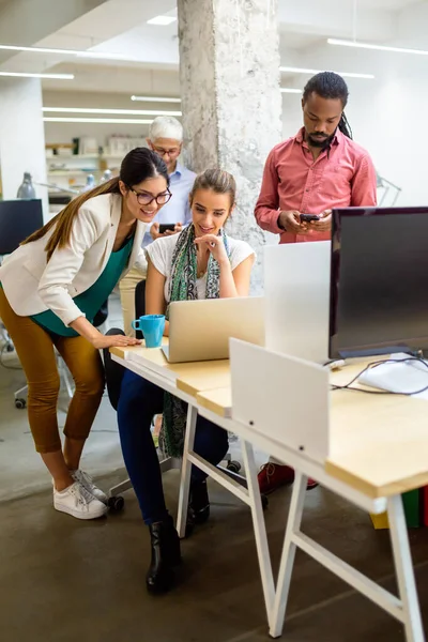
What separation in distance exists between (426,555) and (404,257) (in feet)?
3.39

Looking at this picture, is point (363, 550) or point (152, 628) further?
point (363, 550)

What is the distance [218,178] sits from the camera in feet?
6.57

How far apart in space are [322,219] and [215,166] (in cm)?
111

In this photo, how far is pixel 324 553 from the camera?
1434 mm

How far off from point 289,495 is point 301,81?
9.10 metres

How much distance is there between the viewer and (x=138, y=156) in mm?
1971

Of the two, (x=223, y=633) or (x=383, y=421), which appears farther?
(x=223, y=633)

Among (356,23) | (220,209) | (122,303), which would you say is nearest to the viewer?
(220,209)

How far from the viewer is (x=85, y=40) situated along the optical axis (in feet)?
21.9

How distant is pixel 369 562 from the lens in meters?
1.98

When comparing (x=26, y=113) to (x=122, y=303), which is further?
(x=26, y=113)

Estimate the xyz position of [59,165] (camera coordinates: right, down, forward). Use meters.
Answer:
(-2.55, -2.56, 10.89)

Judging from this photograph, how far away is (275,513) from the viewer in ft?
7.61

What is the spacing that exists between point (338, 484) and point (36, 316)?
1382 mm

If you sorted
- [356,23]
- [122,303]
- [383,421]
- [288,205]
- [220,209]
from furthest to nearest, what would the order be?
1. [356,23]
2. [122,303]
3. [288,205]
4. [220,209]
5. [383,421]

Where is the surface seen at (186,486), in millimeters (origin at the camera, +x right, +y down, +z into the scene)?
(-88, 536, 2145)

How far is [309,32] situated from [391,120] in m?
1.50

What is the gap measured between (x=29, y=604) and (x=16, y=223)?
2505 millimetres

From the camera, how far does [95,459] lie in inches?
113

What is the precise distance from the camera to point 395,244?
1.47m

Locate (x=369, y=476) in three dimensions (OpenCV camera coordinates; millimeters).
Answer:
(242, 242, 1026)

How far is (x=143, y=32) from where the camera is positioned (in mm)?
8414
